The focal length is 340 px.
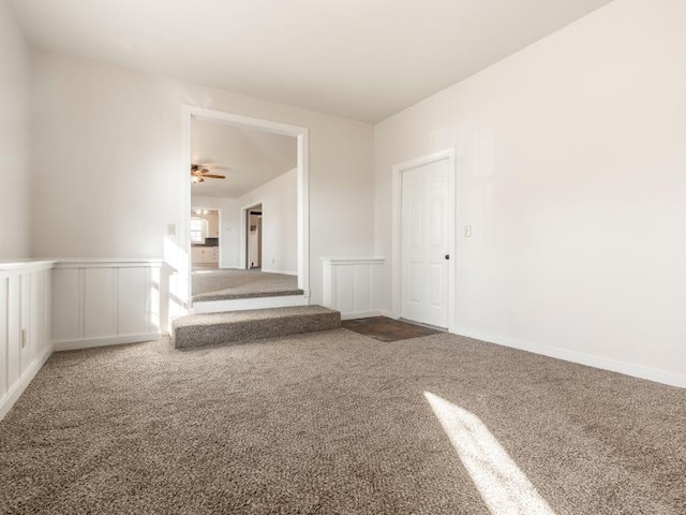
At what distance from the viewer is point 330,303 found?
4430 mm

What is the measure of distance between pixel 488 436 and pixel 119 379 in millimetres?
2313

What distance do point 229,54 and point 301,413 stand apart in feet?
10.2

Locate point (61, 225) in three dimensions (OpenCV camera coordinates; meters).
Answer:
(-2.59, -0.29, 3.16)

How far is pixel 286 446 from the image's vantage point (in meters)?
1.50

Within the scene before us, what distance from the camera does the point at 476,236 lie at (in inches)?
138

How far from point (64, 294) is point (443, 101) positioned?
4.22 metres

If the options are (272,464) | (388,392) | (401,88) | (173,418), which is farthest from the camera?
(401,88)

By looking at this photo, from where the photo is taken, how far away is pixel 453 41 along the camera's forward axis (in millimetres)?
2969

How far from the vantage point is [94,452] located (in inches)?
56.9

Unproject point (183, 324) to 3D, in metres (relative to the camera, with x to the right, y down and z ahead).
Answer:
(-1.45, 0.61, 3.13)

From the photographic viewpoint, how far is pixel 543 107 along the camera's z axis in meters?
2.92

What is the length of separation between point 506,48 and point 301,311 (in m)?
3.25

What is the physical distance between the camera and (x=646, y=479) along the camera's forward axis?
129 centimetres

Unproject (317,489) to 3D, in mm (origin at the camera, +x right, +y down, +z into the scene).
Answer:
(-89, 821, 1216)

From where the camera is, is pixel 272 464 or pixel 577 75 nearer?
pixel 272 464

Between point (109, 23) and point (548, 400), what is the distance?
4122 mm

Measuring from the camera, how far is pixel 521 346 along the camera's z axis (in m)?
3.10

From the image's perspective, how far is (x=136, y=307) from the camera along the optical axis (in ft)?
11.0

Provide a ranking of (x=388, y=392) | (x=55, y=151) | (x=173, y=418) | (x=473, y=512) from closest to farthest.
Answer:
(x=473, y=512) < (x=173, y=418) < (x=388, y=392) < (x=55, y=151)

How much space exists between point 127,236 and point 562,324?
159 inches

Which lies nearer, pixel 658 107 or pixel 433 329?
pixel 658 107

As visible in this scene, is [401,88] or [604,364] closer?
[604,364]
